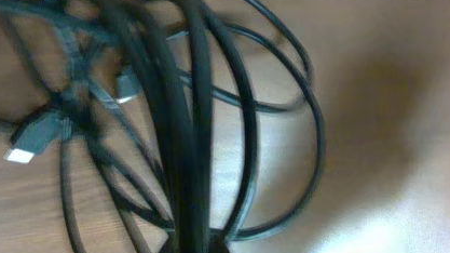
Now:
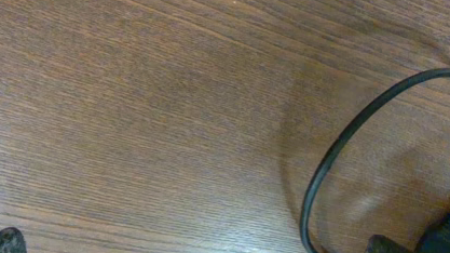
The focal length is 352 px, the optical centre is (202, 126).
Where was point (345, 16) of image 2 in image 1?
out of view
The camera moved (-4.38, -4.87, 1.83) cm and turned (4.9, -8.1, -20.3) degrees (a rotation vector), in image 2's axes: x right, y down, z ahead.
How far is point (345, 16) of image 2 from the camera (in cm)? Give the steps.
Same point in image 1: out of view, so can't triangulate
Depth ≈ 21.4 cm
